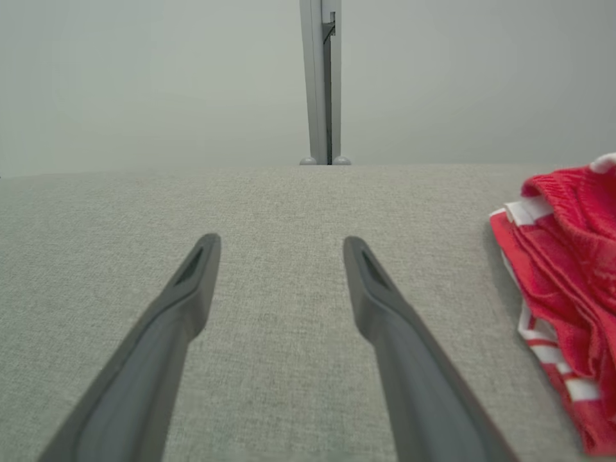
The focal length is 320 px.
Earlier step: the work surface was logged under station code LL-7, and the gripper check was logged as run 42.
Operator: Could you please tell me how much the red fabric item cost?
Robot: I'm sorry, but the photo doesn't show what it cost, so I can't tell.
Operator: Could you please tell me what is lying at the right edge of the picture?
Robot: It is a crumpled piece of red fabric with some white stripes.
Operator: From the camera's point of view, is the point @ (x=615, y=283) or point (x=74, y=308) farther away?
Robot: point (x=74, y=308)
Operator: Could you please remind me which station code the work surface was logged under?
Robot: Station code LL-7
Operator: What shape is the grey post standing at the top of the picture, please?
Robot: Tall, straight and narrow
